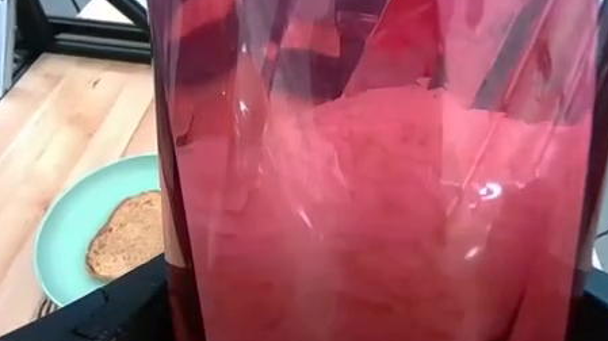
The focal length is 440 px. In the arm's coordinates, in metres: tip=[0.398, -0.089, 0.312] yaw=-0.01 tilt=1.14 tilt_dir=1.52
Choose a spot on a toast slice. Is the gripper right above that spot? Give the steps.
Toast slice: at (126, 245)
Where the gripper would land: (363, 249)
Error right in the image ≈ -0.177 m
Error up in the image ≈ 0.189 m
Image right, in the arm's axes = (cos(yaw), sin(yaw)) = (cos(-0.01), sin(-0.01)) = (1.000, -0.010)
Image up, in the arm's axes = (-sin(yaw), cos(yaw)) = (0.010, 1.000)
Move = error right * image right + error up * image up = -0.177 * (1.000, -0.010) + 0.189 * (0.010, 1.000) = (-0.175, 0.191) m
Target = tip + move = (0.398, -0.089) + (-0.175, 0.191) = (0.223, 0.102) m
Distance to move = sqrt((-0.175)^2 + 0.191^2) = 0.259 m
Lined up (within 0.02 m)? 0.259 >= 0.02, so no
